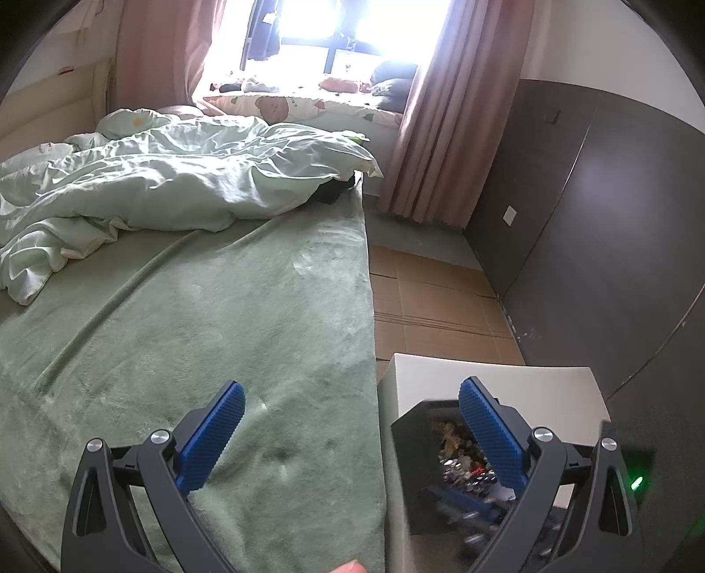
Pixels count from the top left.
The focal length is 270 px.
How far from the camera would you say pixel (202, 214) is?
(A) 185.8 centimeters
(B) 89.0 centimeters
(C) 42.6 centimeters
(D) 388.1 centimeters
C
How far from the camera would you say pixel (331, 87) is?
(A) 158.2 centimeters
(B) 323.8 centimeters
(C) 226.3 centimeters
A
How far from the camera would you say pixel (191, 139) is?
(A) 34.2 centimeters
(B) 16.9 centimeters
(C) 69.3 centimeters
C
